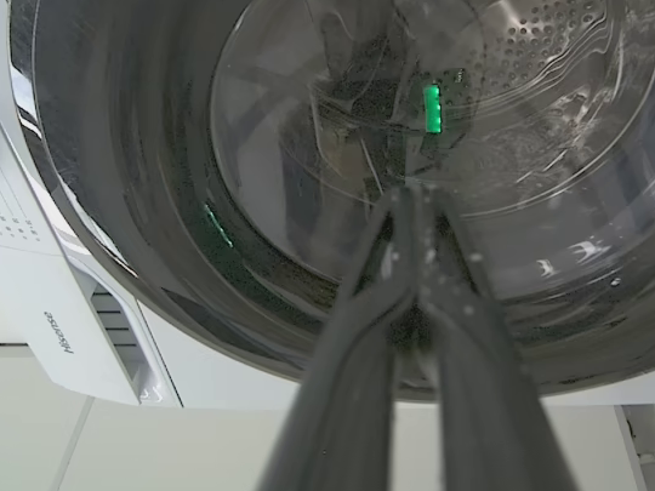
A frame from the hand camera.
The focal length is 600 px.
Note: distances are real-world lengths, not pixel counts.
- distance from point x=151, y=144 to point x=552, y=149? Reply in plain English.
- The distance separating point x=151, y=144 and point x=552, y=149 is roughly 0.252 m.
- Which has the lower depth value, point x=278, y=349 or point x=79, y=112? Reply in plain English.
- Out of point x=278, y=349 and point x=79, y=112, closest to the camera is point x=79, y=112.
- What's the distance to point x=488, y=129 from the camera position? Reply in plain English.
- In camera coordinates, point x=488, y=129 has a depth of 0.380 m.
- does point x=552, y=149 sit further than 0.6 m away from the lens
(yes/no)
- no
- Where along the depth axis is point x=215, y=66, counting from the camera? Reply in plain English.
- From the lens, point x=215, y=66 is about 0.305 m away.
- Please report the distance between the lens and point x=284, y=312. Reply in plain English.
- Point x=284, y=312 is at a depth of 0.439 m.
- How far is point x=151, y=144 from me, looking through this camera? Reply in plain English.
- The z-distance from the camera to point x=151, y=144 is 0.336 m.
